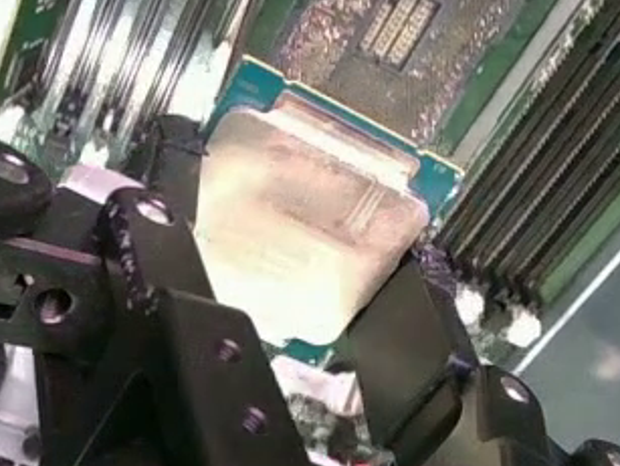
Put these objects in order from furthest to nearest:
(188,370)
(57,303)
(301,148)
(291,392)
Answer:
1. (291,392)
2. (301,148)
3. (57,303)
4. (188,370)

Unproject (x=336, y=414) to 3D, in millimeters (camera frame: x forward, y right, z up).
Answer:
(281, 9, -64)

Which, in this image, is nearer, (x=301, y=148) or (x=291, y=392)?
(x=301, y=148)

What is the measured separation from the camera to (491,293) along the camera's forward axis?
0.790ft

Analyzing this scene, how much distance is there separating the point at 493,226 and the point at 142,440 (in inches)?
6.97

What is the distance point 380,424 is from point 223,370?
60 mm

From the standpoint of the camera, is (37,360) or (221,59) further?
(221,59)

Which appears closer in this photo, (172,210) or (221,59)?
(172,210)

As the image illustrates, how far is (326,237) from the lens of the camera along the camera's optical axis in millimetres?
147

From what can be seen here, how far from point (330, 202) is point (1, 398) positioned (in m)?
0.197

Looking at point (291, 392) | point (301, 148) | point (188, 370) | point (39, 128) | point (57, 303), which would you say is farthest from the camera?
point (291, 392)

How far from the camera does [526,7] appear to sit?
20.6 cm

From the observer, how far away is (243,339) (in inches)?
3.51

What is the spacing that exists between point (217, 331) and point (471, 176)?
15.6cm

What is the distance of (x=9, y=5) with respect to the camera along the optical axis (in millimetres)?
199

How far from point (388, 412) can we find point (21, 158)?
72mm

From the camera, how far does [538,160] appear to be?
0.753 ft

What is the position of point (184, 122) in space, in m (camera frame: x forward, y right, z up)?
(0.138, -0.022, 0.019)

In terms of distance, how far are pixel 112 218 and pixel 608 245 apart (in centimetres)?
17.9

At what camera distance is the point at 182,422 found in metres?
0.074

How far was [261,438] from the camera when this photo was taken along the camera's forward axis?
0.247 feet

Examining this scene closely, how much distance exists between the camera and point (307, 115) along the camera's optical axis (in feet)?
0.451

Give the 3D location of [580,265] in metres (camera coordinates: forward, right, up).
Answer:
(0.250, 0.081, -0.010)
